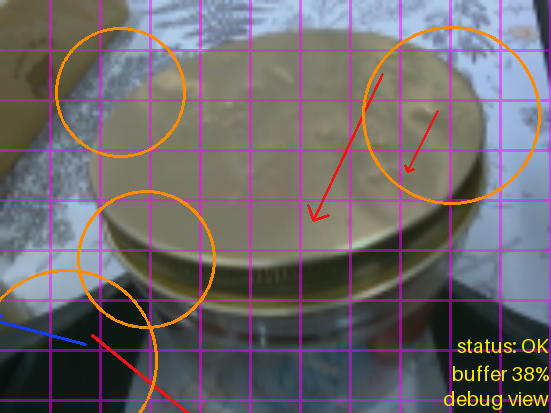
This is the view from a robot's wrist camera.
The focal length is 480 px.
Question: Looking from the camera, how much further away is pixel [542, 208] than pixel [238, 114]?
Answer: Approx. 2.8 inches.

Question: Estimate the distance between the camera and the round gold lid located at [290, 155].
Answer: Approx. 3.5 inches.

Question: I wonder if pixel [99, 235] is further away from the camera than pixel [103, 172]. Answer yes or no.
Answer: Yes.

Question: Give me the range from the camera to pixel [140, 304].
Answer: Approx. 5.6 inches.

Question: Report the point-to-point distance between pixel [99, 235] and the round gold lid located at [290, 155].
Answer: Approx. 4.3 inches.

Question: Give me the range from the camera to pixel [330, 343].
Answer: Approx. 3.5 inches.

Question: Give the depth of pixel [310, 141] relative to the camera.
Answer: Approx. 3.6 inches.

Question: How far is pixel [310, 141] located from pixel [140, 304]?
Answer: Approx. 3.2 inches.

